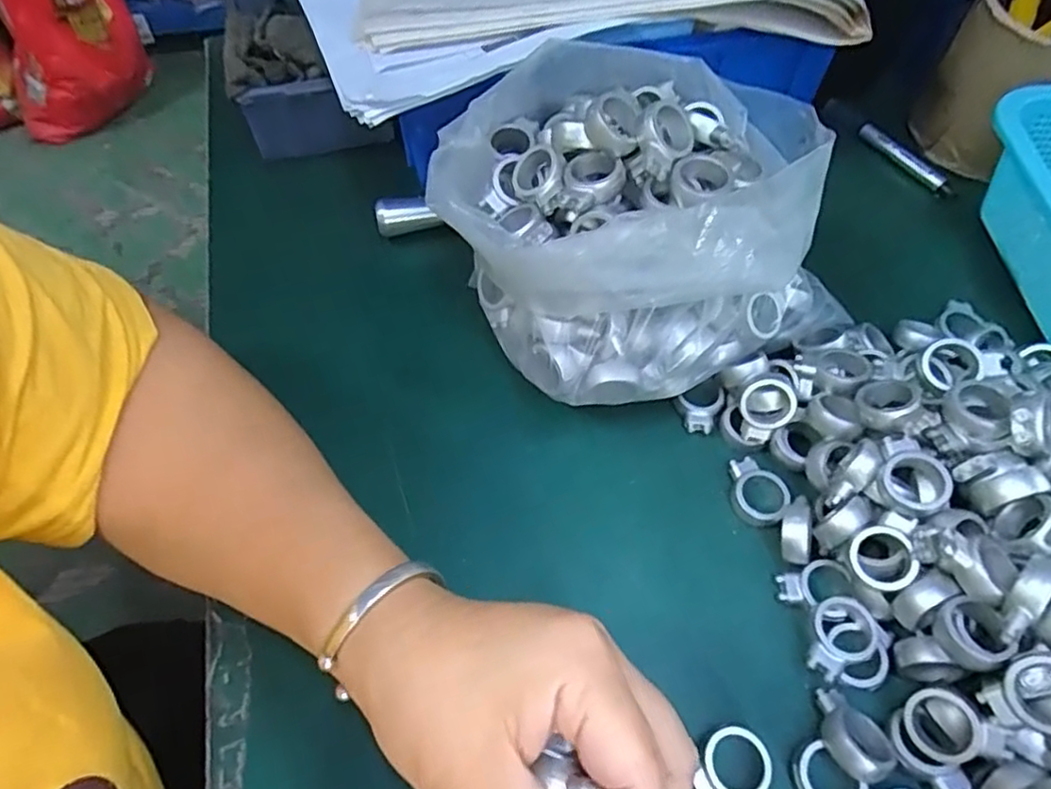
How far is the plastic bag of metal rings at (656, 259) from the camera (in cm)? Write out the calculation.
Endpoints: (424, 195), (822, 195)
Actual span ≈ 20.1 cm
Span in pixels = 822 - 424 = 398 px
Focal length ≈ 660 px
Depth = focal length × actual span / span in pixels = 660 × 20.1 / 398 = 33.3 cm
